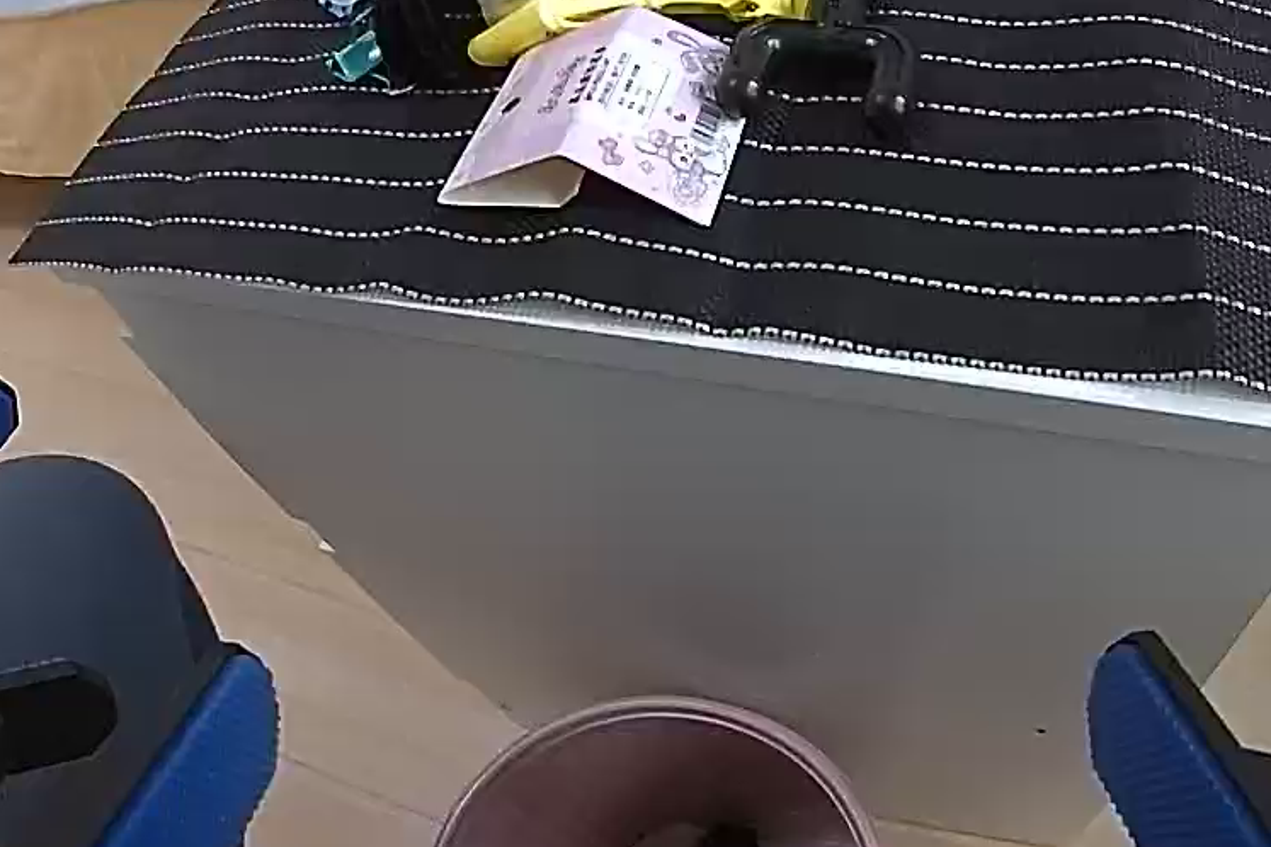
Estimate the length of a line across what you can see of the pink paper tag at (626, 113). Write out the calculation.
Actual size ≈ 6.8 cm
Edges: (494, 103), (743, 123)
Size in the image = √((743 − 494)² + (123 − 103)²) = 250 px
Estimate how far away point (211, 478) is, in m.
0.873
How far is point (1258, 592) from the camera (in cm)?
25.1
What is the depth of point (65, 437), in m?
0.941
